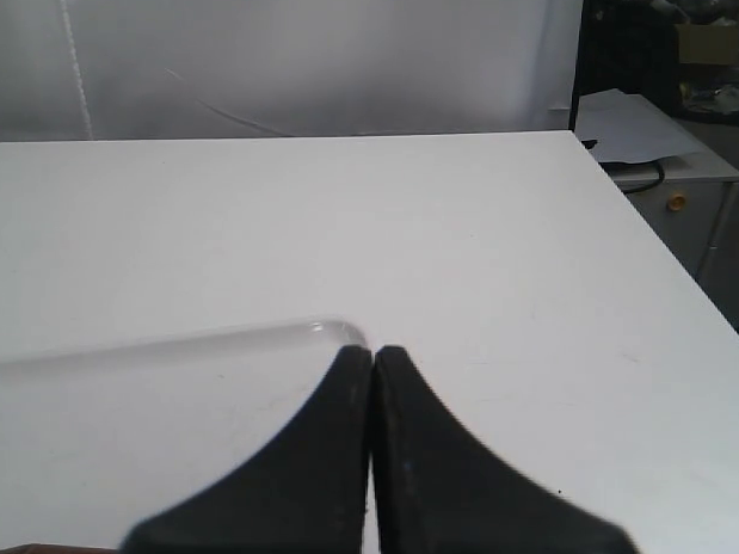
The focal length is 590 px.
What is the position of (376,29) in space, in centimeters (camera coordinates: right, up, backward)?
(0.9, 31.1, -73.0)

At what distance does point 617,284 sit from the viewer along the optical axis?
464 mm

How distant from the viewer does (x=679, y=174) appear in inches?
41.54

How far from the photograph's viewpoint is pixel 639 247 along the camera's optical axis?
508 millimetres

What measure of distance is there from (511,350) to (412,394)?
1.055 ft

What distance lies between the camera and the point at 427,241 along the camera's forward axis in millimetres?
517

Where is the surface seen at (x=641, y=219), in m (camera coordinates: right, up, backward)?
(0.252, 0.054, -0.550)

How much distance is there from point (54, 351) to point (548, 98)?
67.5 cm

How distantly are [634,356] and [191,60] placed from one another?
61.4 centimetres

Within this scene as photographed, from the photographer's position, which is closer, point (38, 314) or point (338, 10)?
point (38, 314)

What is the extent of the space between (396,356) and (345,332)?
0.305 meters

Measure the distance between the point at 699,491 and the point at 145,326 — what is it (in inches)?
14.02

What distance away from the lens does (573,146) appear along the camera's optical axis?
2.275 ft

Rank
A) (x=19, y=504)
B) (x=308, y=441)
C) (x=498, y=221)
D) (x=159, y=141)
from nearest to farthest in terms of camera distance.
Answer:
(x=308, y=441)
(x=19, y=504)
(x=498, y=221)
(x=159, y=141)

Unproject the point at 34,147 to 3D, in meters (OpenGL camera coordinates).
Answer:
(-0.396, 0.153, -0.692)

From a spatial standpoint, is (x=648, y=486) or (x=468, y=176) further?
(x=468, y=176)

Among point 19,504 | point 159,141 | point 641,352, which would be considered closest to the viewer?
point 19,504

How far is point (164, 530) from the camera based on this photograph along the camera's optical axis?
5.5 cm

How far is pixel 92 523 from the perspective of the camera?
0.982 ft

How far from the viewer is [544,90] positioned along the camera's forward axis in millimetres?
793

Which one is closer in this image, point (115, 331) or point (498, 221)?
point (115, 331)

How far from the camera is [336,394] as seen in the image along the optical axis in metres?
0.094

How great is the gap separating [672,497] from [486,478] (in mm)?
294
